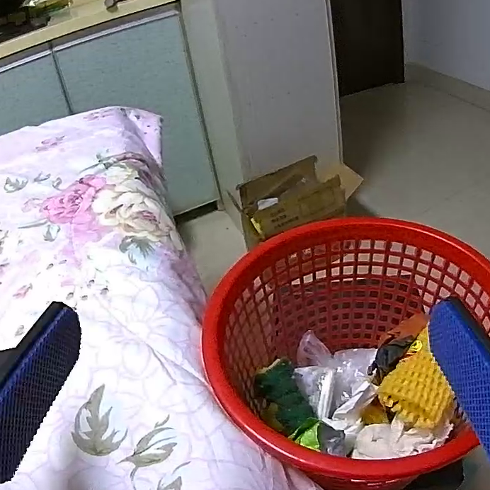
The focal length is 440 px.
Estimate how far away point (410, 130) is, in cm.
186.8
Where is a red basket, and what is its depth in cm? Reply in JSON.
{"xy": [347, 281], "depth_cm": 35.6}
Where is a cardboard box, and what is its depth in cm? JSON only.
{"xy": [307, 195], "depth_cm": 111.5}
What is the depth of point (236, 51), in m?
1.029
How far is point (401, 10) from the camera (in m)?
2.222
